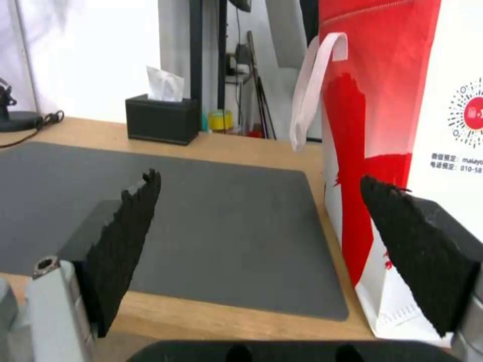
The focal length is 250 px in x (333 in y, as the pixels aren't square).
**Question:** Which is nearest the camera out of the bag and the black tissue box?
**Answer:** bag

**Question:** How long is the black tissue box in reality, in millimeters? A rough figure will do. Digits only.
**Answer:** 230

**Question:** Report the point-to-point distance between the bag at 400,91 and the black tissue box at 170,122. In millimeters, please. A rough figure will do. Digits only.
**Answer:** 638

